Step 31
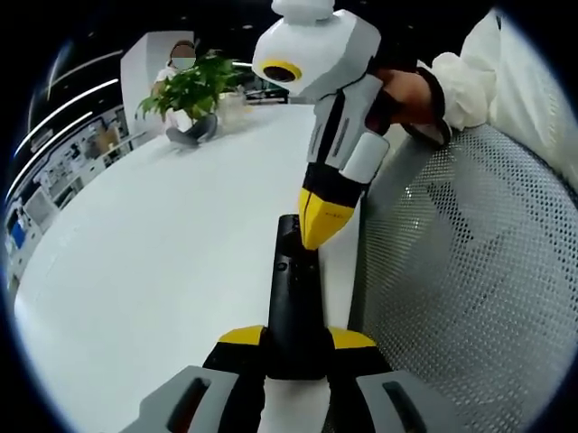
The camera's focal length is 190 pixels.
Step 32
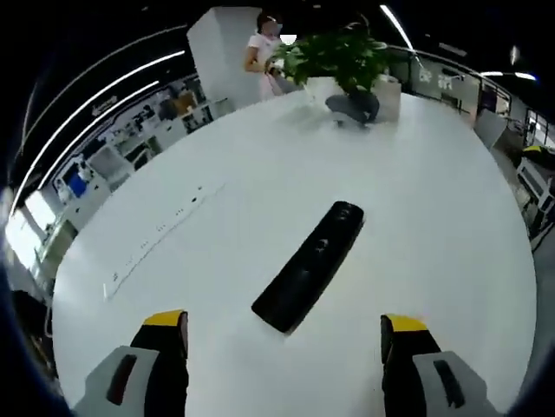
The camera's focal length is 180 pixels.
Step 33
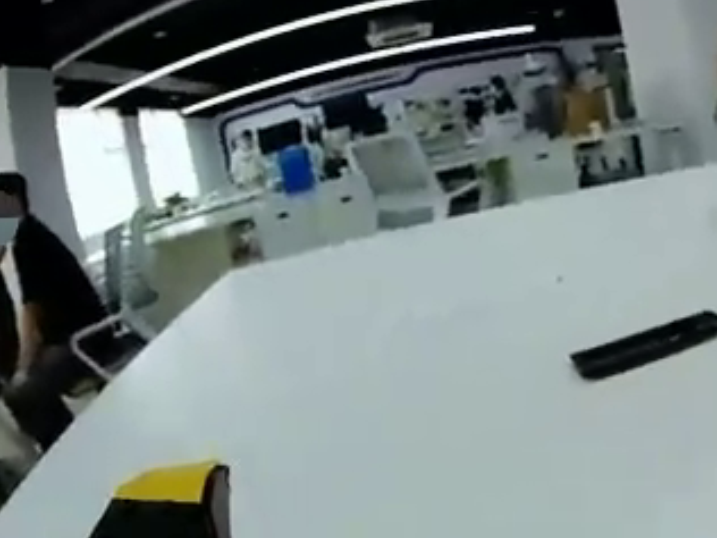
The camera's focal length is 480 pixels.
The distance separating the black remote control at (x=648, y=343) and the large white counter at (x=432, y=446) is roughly 8 inches.
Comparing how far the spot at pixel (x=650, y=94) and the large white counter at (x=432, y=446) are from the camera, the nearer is the large white counter at (x=432, y=446).
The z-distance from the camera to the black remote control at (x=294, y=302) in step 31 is 5 inches.
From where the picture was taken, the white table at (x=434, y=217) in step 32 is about 7 inches away.
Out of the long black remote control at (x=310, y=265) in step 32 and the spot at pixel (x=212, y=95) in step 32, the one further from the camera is the spot at pixel (x=212, y=95) in step 32.
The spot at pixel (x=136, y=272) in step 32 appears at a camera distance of 8 inches.
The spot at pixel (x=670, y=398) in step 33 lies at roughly 12 inches from the camera.
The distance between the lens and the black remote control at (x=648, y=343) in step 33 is 14 inches.
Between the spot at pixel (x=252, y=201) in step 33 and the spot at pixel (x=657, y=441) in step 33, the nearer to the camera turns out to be the spot at pixel (x=657, y=441) in step 33.
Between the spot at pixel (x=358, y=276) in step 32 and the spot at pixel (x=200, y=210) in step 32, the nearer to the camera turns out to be the spot at pixel (x=358, y=276) in step 32.
